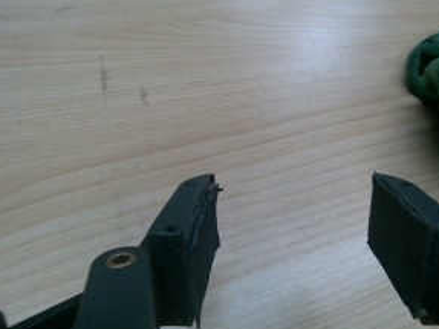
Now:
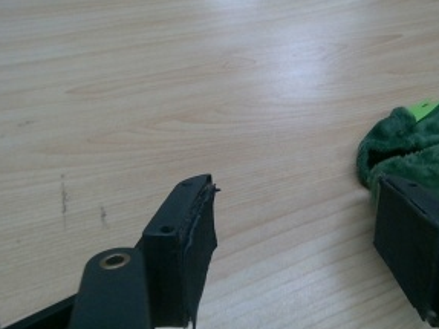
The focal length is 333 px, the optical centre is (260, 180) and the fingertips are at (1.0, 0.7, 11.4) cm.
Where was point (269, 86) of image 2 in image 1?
out of view
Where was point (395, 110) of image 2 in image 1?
out of view
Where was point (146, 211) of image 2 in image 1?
[187, 95]
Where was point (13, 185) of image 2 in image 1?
[51, 62]
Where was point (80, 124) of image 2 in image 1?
[118, 14]
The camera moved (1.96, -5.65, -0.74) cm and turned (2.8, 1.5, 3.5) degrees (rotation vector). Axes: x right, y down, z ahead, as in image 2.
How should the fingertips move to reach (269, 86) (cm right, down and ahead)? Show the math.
Same point in image 1: out of view, so can't triangulate
Estimated depth ≈ 28.3 cm
Right of the camera = (x - centre x) * depth / focal length = (269 - 260) * 28.3 / 333 = 0.8 cm
Down from the camera = (y - centre y) * depth / focal length = (86 - 180) * 28.3 / 333 = -8.0 cm
From the fingertips = (right, down, depth) - fingertips = (0.8, -8.0, 28.3) - (1.0, 0.7, 11.4) = (-0.2, -8.7, 16.9) cm
Would closing now pinch that exact spot? no
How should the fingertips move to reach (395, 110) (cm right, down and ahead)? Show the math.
Same point in image 1: out of view, so can't triangulate
Estimated depth ≈ 24.8 cm
Right of the camera = (x - centre x) * depth / focal length = (395 - 260) * 24.8 / 333 = 10.1 cm
Down from the camera = (y - centre y) * depth / focal length = (110 - 180) * 24.8 / 333 = -5.2 cm
From the fingertips = (right, down, depth) - fingertips = (10.1, -5.2, 24.8) - (1.0, 0.7, 11.4) = (9.1, -5.9, 13.4) cm
Would closing now pinch that exact spot? no
